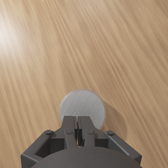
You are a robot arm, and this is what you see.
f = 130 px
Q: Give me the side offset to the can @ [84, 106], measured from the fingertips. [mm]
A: right 20 mm
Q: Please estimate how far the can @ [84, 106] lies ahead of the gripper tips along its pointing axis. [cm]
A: 10 cm
